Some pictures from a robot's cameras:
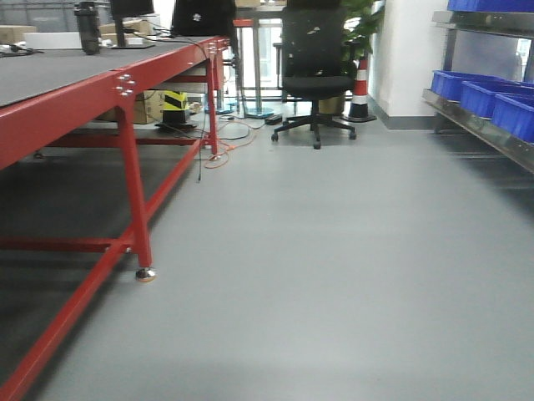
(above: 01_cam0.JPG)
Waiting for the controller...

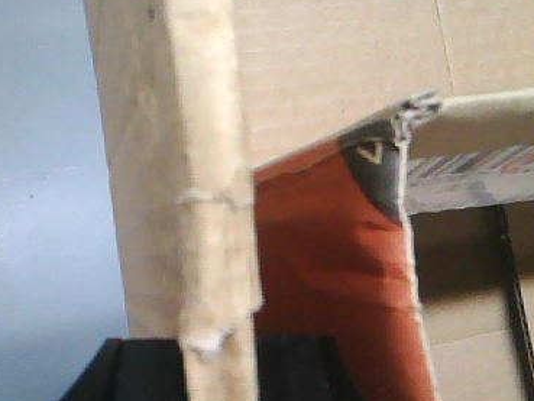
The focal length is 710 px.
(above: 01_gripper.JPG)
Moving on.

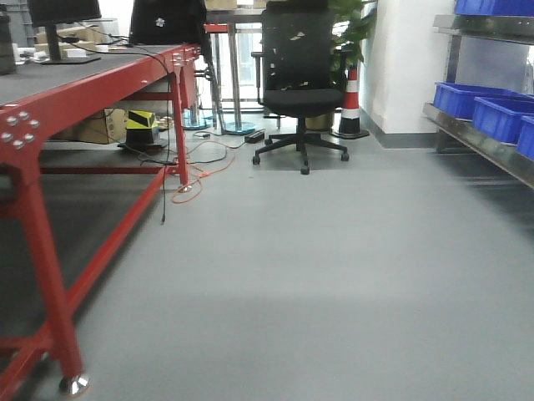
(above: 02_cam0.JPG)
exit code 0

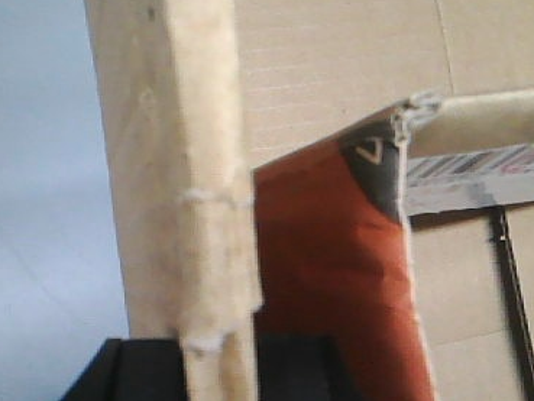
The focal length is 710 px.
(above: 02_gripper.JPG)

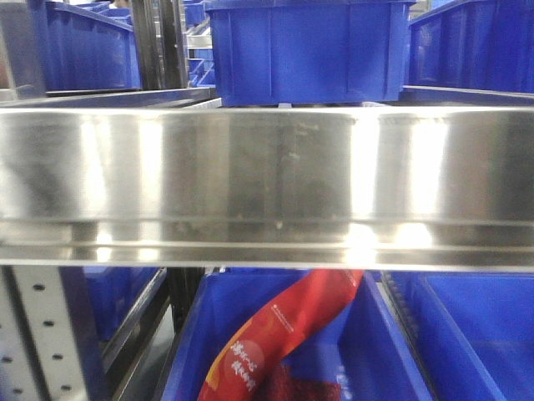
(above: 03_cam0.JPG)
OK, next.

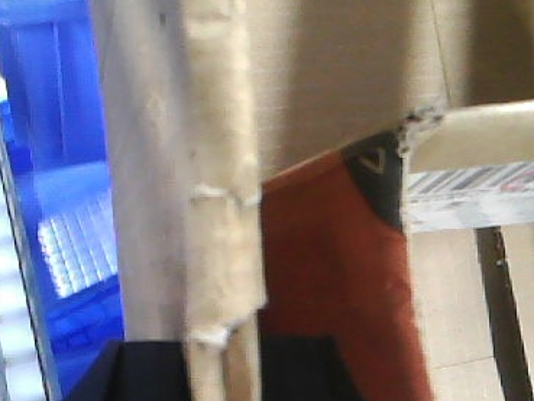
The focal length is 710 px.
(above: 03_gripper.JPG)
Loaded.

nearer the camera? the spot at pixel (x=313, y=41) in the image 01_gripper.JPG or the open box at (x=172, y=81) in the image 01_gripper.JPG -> The open box at (x=172, y=81) in the image 01_gripper.JPG.
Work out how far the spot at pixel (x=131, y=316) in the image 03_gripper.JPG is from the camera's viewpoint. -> 17.0 cm.
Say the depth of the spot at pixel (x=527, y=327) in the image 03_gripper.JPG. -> 32.3 cm.
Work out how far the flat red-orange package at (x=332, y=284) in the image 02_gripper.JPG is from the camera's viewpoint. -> 16.7 cm.
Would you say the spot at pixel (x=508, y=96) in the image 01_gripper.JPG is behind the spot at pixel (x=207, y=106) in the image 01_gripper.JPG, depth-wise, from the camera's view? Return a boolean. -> True
